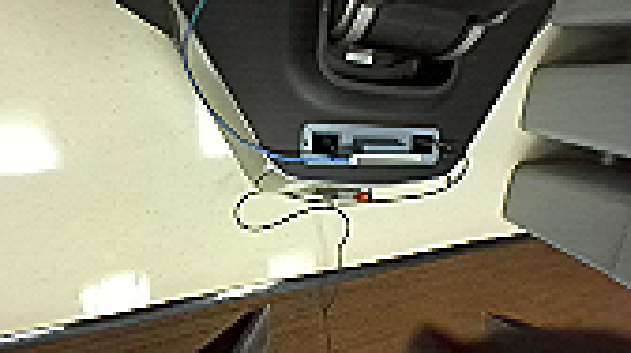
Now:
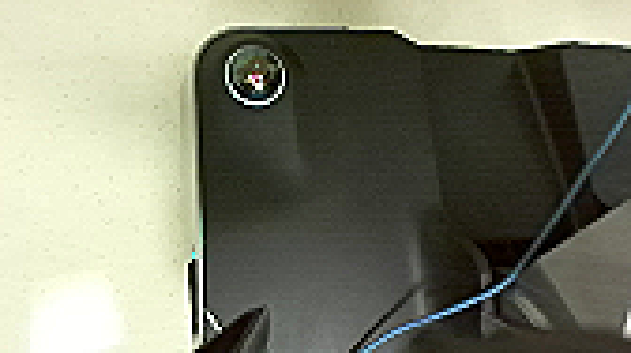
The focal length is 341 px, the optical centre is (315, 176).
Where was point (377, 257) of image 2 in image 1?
out of view
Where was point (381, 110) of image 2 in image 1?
out of view
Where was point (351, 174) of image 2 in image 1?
out of view
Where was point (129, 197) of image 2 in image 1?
out of view
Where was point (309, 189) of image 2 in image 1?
out of view
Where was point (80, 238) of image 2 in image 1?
out of view
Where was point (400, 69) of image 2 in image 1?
out of view
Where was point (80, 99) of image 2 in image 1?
out of view
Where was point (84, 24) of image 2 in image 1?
out of view
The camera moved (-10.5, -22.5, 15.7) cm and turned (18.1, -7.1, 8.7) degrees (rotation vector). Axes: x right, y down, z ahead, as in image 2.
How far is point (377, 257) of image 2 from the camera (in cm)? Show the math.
In image 1: out of view, so can't triangulate
Depth ≈ 30.3 cm
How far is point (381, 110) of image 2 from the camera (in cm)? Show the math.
In image 1: out of view, so can't triangulate
Depth ≈ 32.8 cm
